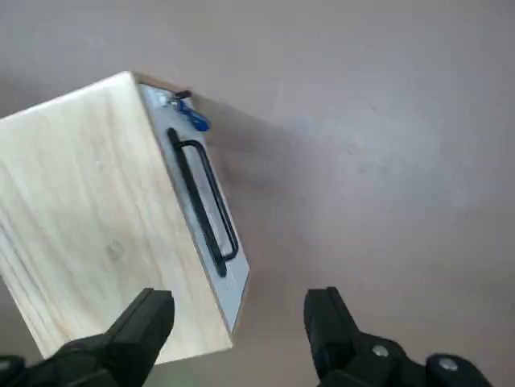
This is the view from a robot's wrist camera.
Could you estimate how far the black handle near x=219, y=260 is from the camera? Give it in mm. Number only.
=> 419
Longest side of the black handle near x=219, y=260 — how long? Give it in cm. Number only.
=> 17.4
